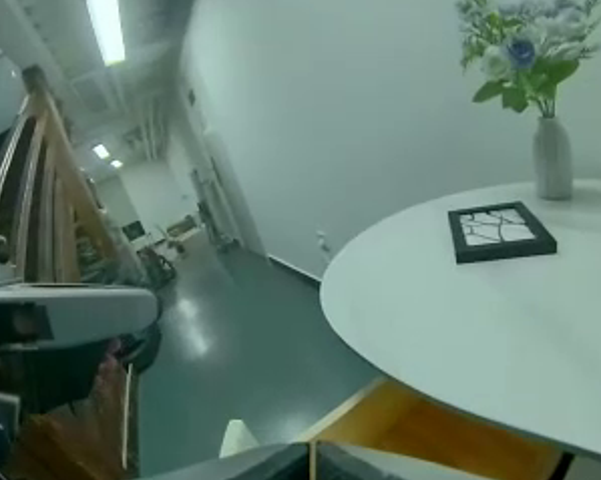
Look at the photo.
(1) What's the depth of the spot at pixel (197,171) in this frame, in metres? Use a full sentence.
Solution: Looking through the camera, the spot at pixel (197,171) is about 3.80 m away.
(2) How far is the spot at pixel (107,468) located from the spot at pixel (91,406), in metres? Use a full sentence.
Solution: Between the spot at pixel (107,468) and the spot at pixel (91,406), the distance is 0.43 m.
(3) Which sits closer to the camera, the spot at pixel (131,35) or the spot at pixel (35,233), in this frame? Use a full sentence.
Solution: For the spot at pixel (131,35) versus the spot at pixel (35,233), closer to the camera is the spot at pixel (35,233).
(4) Depth-wise, which is further back, the spot at pixel (244,294) or the spot at pixel (91,406)? Use a full sentence.
Solution: Of the pair the spot at pixel (244,294) and the spot at pixel (91,406), the one farther out is the spot at pixel (244,294).
(5) What's the z-distance of the spot at pixel (107,468) from the camera, in metres? Use a full sentence.
Solution: Along the camera's viewing axis, the spot at pixel (107,468) is 0.63 m out.
